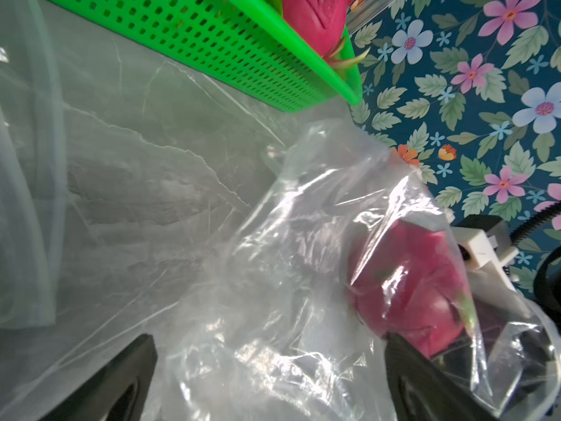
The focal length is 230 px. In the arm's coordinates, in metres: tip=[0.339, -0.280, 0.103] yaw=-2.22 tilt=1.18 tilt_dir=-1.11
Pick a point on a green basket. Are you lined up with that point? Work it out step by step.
Green basket: pixel (234, 40)
Going straight down, the gripper lands at: (169, 347)
Error right in the picture ~ -0.025 m (measured in the arm's xy plane; from this camera angle, the point appears right of the landing spot)
Error up in the picture ~ 0.200 m
Picture right, in the arm's axes = (cos(yaw), sin(yaw)) = (cos(-2.22), sin(-2.22)) = (-0.605, -0.797)
Picture up, in the arm's axes = (-sin(yaw), cos(yaw)) = (0.797, -0.605)
Move = error right * picture right + error up * picture up = -0.025 * (-0.605, -0.797) + 0.200 * (0.797, -0.605) = (0.175, -0.101) m
Goal = tip + move = (0.339, -0.280) + (0.175, -0.101) = (0.514, -0.381) m
Distance to move = sqrt(0.175**2 + (-0.101)**2) = 0.202 m
Lined up (within 0.02 m)? 0.202 >= 0.02, so no
